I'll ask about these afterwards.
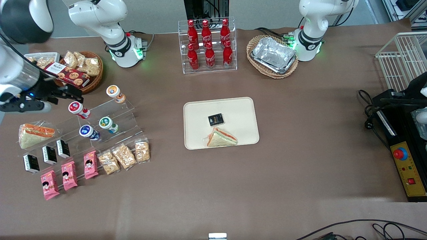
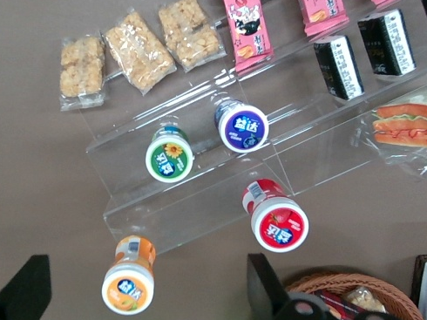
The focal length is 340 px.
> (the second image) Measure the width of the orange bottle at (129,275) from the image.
5.1cm
